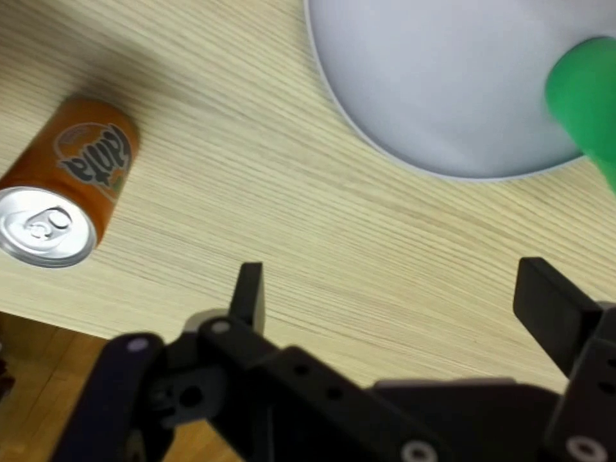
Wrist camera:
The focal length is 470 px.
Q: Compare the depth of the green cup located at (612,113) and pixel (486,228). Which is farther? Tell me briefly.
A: That's pixel (486,228).
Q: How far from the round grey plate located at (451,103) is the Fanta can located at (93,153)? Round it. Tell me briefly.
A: About 23 cm apart.
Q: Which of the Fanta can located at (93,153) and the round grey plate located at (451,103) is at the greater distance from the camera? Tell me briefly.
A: That would be the round grey plate.
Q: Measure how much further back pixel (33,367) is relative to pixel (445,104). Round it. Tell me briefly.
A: Approximately 129 cm.
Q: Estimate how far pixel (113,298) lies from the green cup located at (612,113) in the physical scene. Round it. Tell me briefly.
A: approx 39 cm
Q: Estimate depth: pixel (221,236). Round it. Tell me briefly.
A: The depth is 38 cm.
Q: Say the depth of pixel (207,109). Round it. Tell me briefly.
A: I'd estimate 31 cm.
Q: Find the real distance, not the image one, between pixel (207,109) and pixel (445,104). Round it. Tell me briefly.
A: Straight line: 16 cm.
